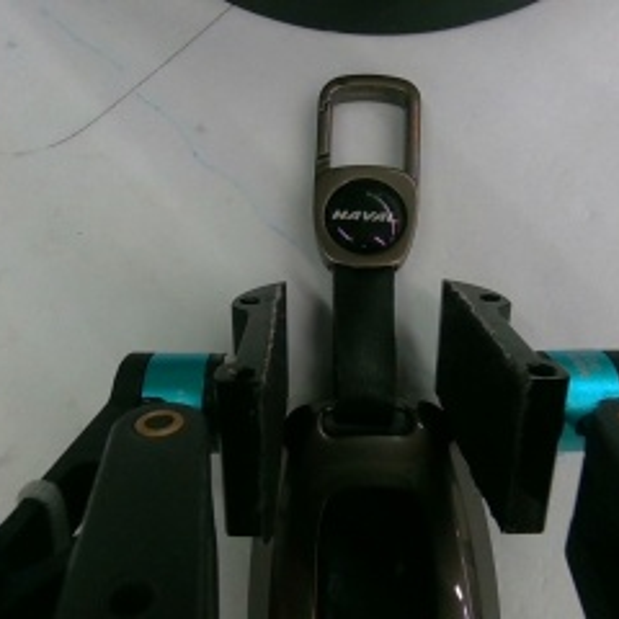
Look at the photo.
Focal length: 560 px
gripper aperture needed for the metal key fob (centimeters)?
2 centimeters.
In this picture, how far from the camera is the metal key fob?
A: 5 centimeters
B: 10 centimeters
C: 1 centimeter
D: 2 centimeters
B
